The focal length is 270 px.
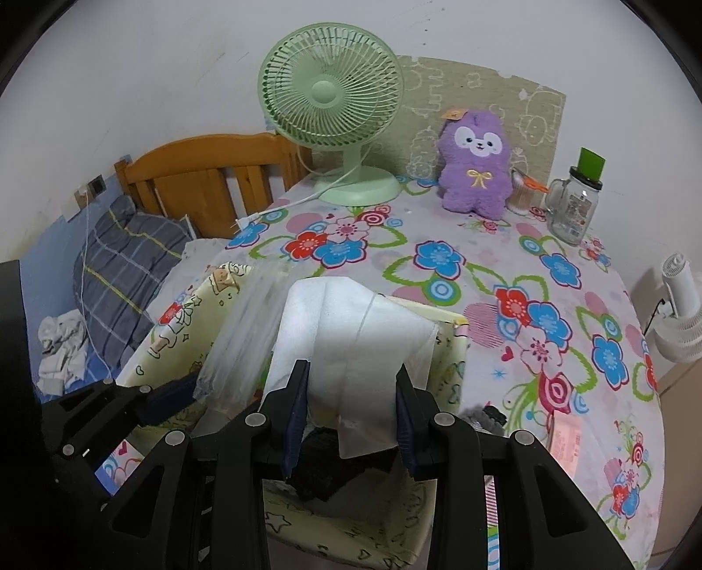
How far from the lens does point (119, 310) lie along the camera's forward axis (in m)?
0.59

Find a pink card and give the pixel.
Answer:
(566, 438)

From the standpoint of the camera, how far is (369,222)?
422 mm

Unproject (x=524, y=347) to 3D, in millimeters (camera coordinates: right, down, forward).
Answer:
(192, 51, 249)

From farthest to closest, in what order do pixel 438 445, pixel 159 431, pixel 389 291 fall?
pixel 389 291, pixel 159 431, pixel 438 445

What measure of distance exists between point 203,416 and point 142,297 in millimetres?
663

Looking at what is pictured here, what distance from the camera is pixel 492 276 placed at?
32.7 centimetres

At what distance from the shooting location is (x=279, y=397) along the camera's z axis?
0.294ft

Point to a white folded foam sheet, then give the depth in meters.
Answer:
[355,333], 0.112 meters

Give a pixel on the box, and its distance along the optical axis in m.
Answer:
(456,350), 0.147 m

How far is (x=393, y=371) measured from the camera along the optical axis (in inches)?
4.04

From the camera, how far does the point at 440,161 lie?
20.24 inches

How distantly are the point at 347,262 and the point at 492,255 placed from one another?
21.5cm

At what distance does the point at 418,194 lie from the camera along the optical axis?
0.49 meters

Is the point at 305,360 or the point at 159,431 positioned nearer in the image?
the point at 305,360

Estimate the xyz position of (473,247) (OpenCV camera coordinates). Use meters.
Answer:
(0.188, -0.079, 0.371)

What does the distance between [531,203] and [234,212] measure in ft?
2.73

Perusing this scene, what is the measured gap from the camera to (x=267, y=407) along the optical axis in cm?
8.4

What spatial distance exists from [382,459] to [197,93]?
2.943 ft

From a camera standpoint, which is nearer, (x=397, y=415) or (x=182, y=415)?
(x=397, y=415)
